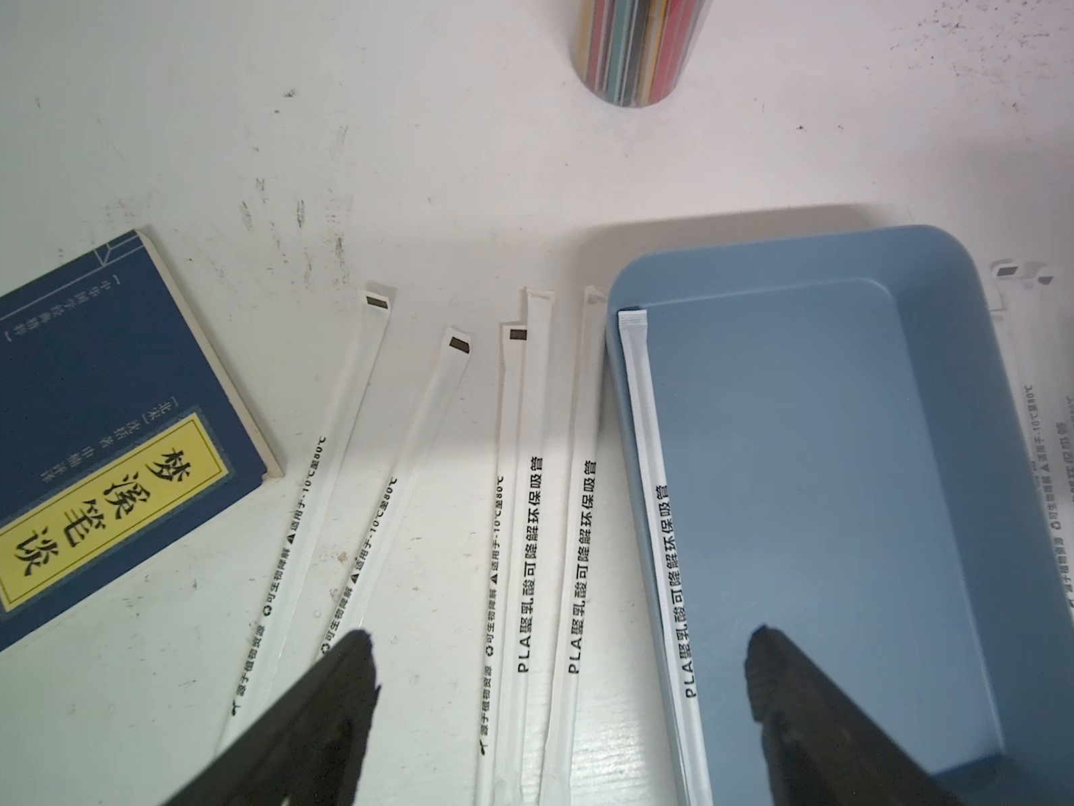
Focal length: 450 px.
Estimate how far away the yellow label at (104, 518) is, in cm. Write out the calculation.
Real span ~ 3.0 cm
Edge pixels: (81, 480), (120, 543)
Span in the image = sqrt((120 - 81)**2 + (543 - 480)**2) = 74 px
Depth = focal length * real span / span in the image = 450 * 3.0 / 74 = 18.2 cm
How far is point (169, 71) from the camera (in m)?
0.23
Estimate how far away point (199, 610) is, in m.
0.20
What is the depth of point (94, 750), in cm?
18.3
